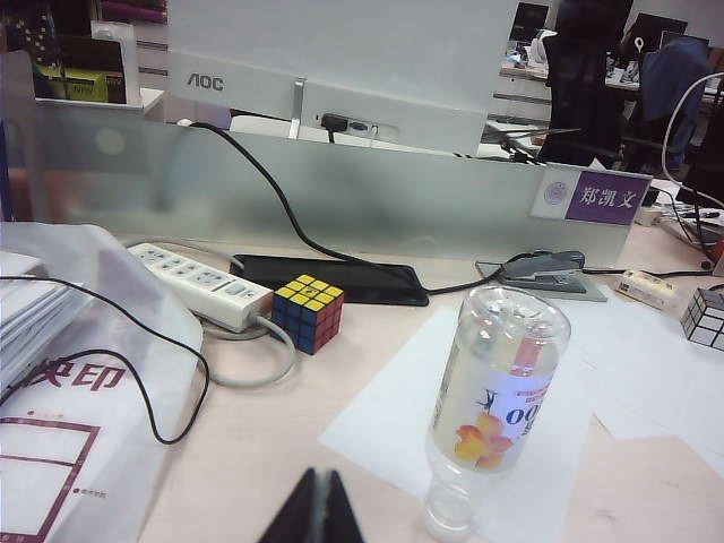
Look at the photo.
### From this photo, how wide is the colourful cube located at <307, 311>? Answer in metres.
0.073 metres

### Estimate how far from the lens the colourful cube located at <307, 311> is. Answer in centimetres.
53.3 centimetres

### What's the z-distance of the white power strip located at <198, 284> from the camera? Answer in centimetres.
56.4 centimetres

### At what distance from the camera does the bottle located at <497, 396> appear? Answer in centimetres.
30.4 centimetres

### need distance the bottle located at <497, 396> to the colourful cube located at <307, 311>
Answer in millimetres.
271 millimetres

